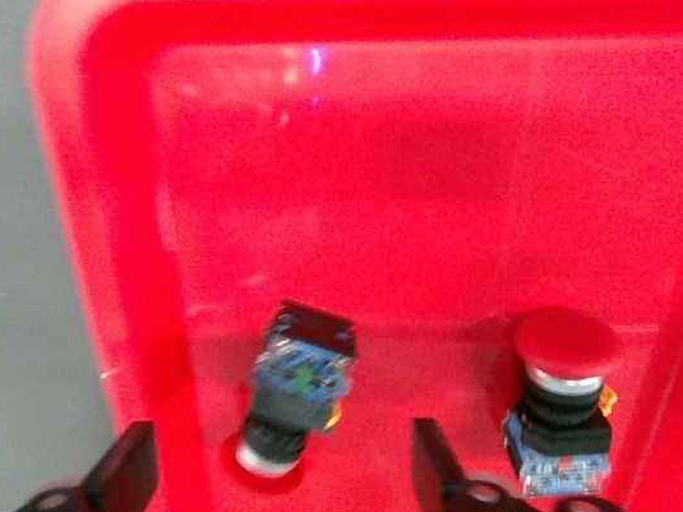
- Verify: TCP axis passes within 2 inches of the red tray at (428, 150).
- no
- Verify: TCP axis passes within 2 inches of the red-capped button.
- no
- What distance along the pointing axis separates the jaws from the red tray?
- About 1.1 inches, forward only.
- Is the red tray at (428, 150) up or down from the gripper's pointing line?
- Shift up.
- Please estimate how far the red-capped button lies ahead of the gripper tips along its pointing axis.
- About 1.4 inches, forward only.
